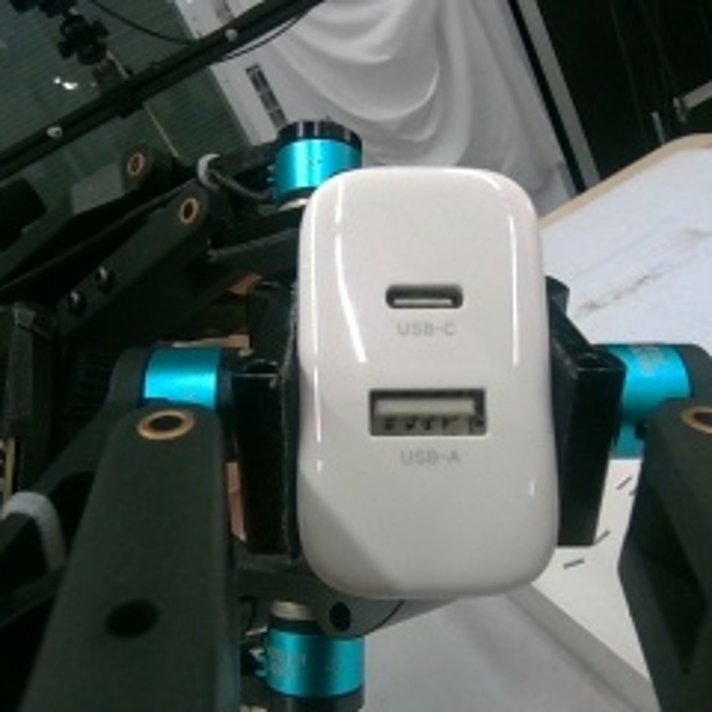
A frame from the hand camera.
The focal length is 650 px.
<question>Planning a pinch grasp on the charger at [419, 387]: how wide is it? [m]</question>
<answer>0.03 m</answer>
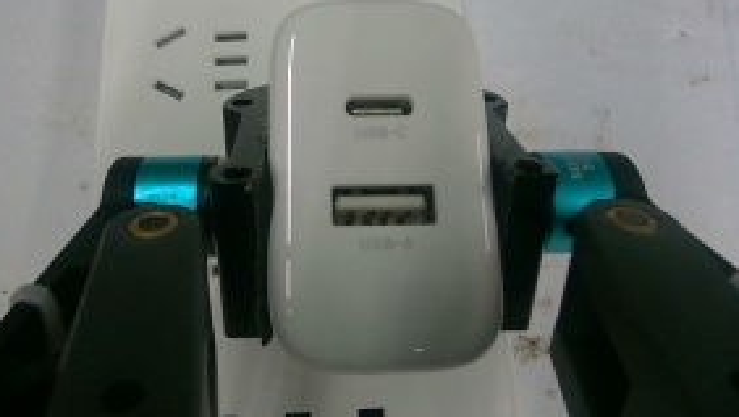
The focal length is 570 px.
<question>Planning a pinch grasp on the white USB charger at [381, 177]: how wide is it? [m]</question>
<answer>0.03 m</answer>
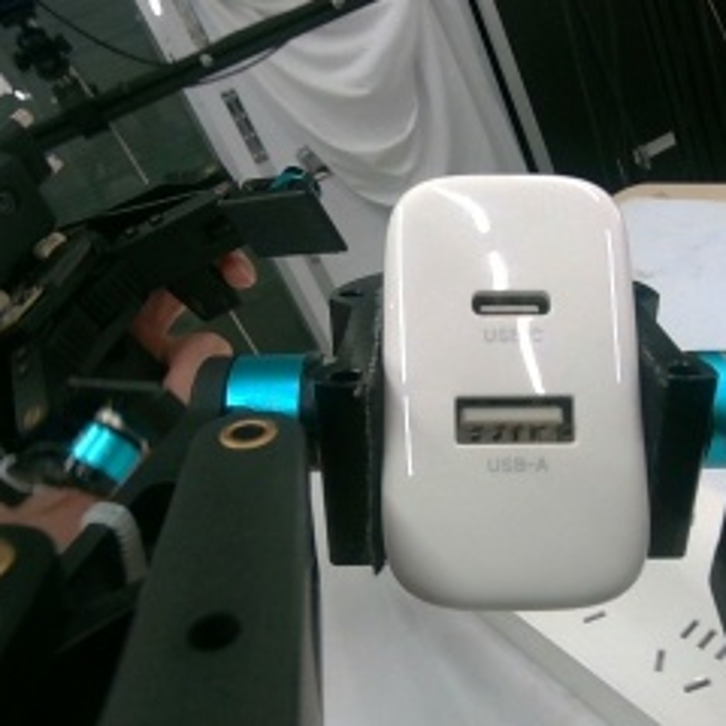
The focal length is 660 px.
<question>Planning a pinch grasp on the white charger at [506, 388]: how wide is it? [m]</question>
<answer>0.03 m</answer>
